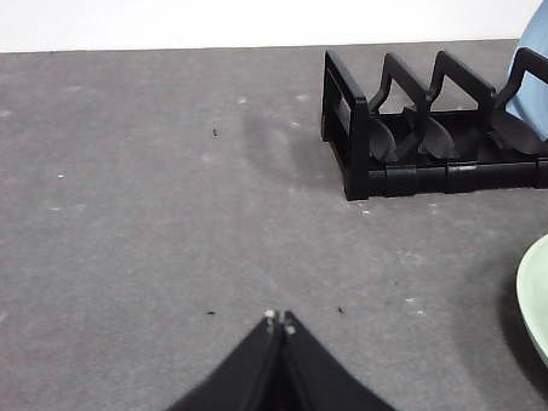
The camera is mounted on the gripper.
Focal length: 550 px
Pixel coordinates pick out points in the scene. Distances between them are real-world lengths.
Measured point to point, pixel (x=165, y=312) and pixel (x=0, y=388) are 9 cm apart.
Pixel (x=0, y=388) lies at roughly 26 cm from the camera.
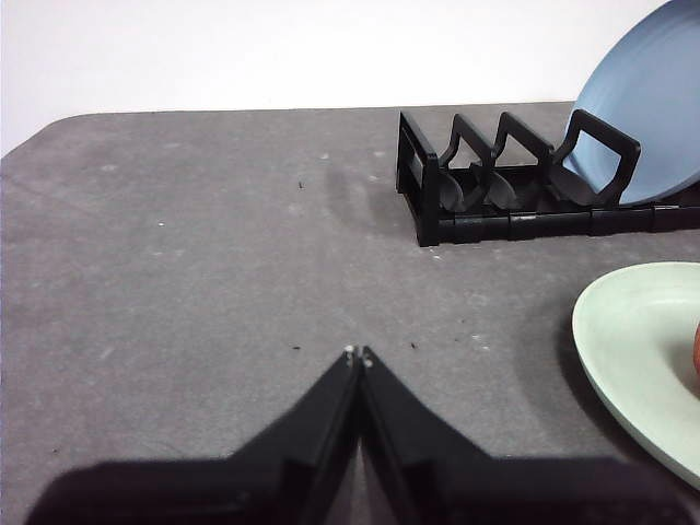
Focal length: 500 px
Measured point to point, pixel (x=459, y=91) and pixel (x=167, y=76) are 43 cm apart.
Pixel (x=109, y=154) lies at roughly 58 cm from the camera.
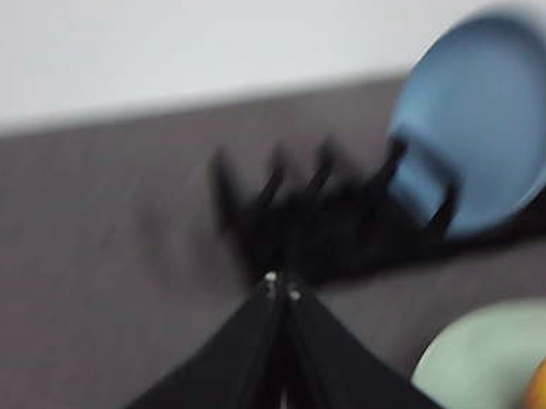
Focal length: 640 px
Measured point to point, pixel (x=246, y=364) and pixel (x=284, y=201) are 48 cm apart.
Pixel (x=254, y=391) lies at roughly 9 cm from the camera.
